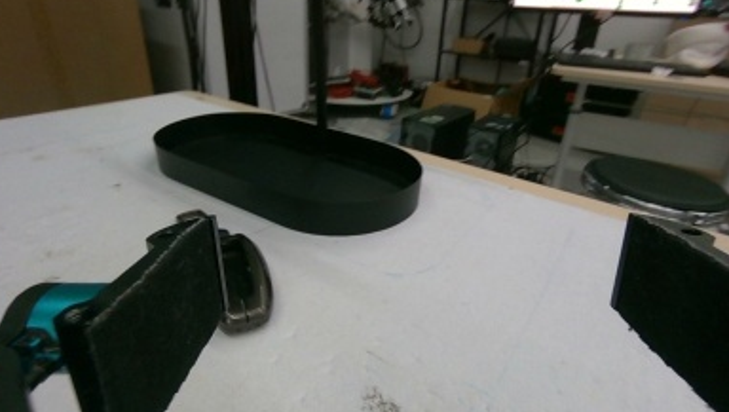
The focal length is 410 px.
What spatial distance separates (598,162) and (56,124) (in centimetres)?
118.6

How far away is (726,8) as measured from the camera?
4.492 ft

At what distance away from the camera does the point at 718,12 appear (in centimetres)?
138.3

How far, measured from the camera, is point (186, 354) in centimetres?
7.6

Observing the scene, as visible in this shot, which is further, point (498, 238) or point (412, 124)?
point (412, 124)

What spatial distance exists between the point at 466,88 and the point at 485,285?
294.3 centimetres

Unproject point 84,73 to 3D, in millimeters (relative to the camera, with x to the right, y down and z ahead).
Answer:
(-1160, -551, 1735)

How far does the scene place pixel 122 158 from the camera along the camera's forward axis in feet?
1.47

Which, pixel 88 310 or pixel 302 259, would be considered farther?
pixel 302 259

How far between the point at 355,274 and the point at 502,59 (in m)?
3.08

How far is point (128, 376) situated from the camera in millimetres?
60

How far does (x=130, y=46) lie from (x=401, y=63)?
2195 mm

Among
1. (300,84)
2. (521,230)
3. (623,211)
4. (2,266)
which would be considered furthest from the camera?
(300,84)

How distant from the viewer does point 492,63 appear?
10.315 ft

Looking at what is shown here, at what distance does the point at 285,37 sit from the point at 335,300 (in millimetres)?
2402

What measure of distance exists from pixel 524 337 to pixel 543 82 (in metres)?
2.77

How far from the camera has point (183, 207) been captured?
1.160 ft

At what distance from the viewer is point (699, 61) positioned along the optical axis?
52.92 inches

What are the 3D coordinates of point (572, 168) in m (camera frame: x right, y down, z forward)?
(1.133, -0.207, 2.221)

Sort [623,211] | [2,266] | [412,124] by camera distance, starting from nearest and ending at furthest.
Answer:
[2,266], [623,211], [412,124]

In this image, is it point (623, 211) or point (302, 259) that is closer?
point (302, 259)

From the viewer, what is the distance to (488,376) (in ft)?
0.68

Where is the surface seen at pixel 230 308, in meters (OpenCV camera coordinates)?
(-0.073, 0.056, 0.227)
